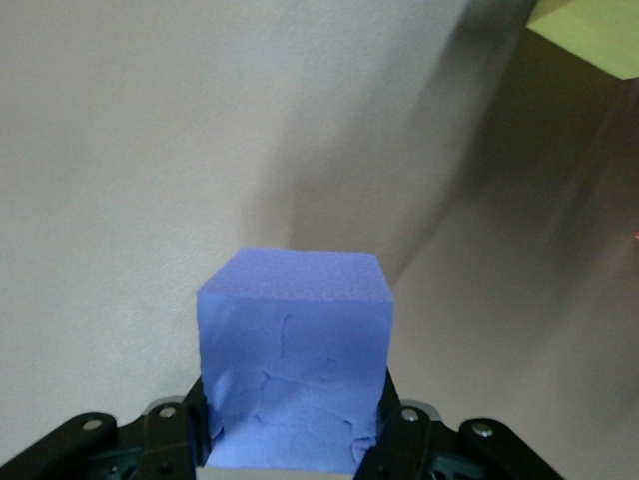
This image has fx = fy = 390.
### Between pixel (73, 281) and the purple cube at pixel (295, 361), what's closest to the camera?
The purple cube at pixel (295, 361)

### Depth check: is pixel (352, 102) in front of pixel (171, 412) from the camera's point of view? True or false?
False

### How far back from the lens is pixel (282, 349)?
~11.8 cm

### Estimate how far from the lens pixel (50, 100) is.
~19.6 cm

### Is it pixel (316, 413) or pixel (435, 116) that's closer to the camera?
Pixel (316, 413)

